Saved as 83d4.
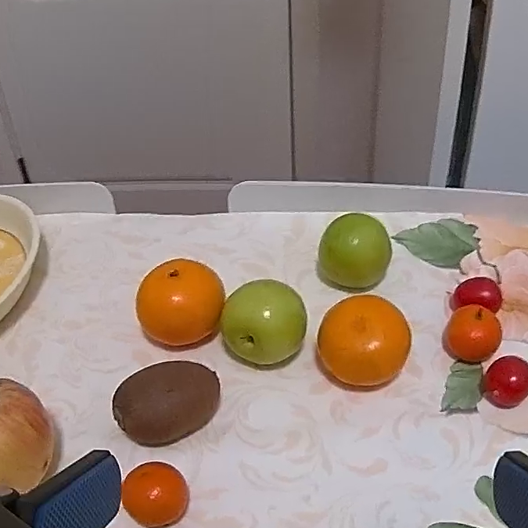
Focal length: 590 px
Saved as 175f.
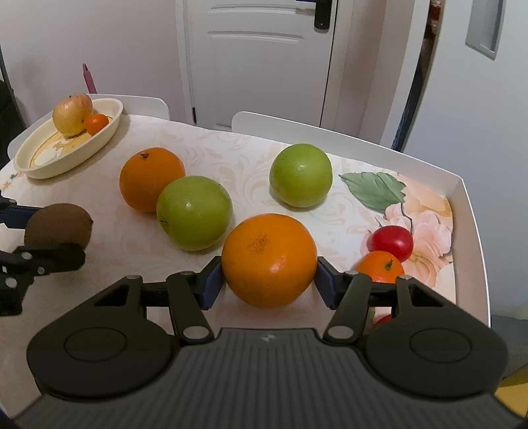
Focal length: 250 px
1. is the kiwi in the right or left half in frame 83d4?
left
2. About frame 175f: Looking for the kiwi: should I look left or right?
left
